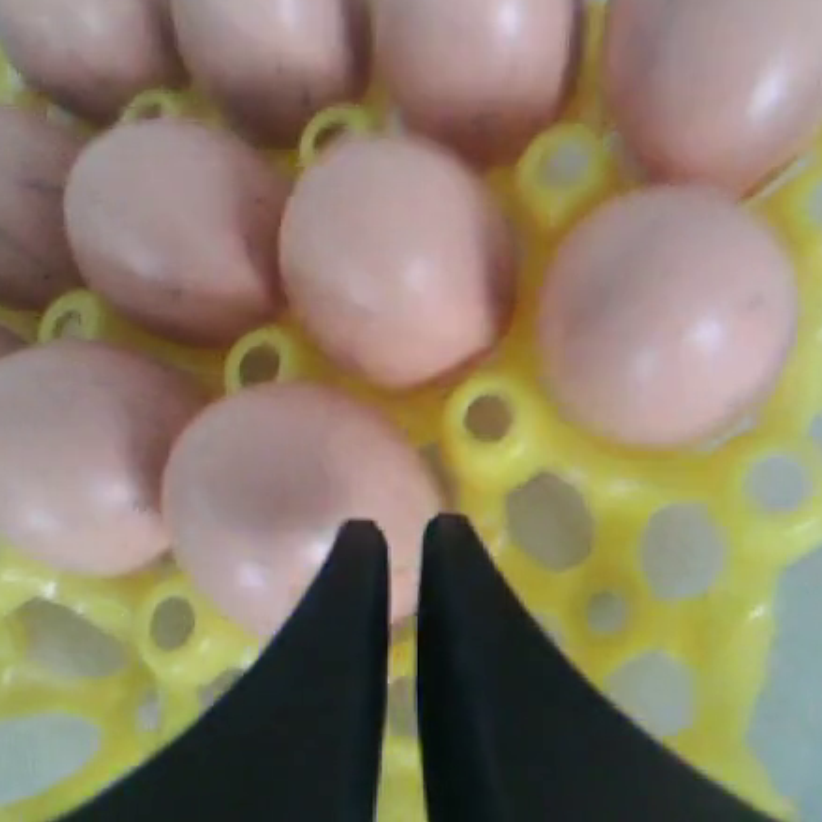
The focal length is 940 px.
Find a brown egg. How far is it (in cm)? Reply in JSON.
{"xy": [397, 263], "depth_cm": 15.5}
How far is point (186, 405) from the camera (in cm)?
17.7
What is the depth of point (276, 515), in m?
0.149
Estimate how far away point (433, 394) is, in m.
0.176
